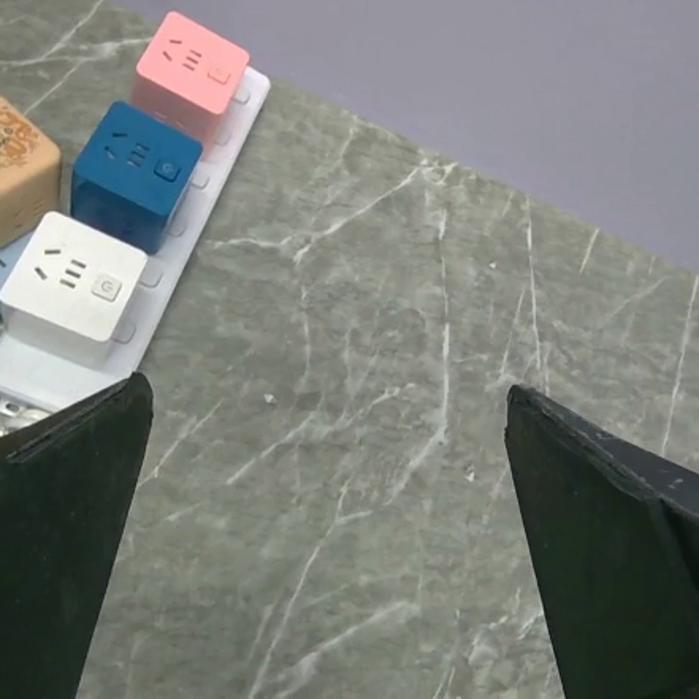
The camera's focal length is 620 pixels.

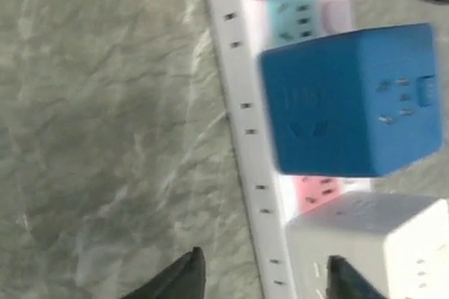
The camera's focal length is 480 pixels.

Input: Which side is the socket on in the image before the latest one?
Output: left
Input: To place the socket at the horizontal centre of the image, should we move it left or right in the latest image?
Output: left
